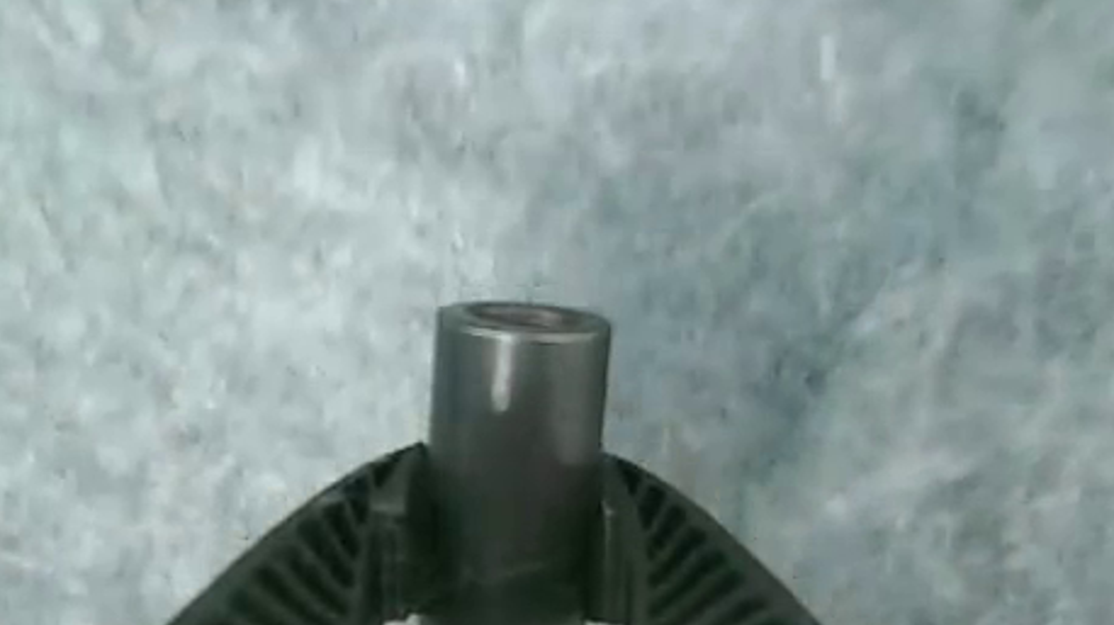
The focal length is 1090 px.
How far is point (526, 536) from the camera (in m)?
0.112
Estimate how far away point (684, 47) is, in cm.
14.2
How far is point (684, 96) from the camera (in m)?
0.143
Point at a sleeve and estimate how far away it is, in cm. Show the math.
Location: (516, 407)
Opposite edges: (432, 481), (600, 483)
Apparent size = √((600 - 432)² + (483 - 481)²) = 168 px
True size ≈ 1.8 cm
Depth = focal length · true size / apparent size = 1090 · 1.8 / 168 = 11.7 cm
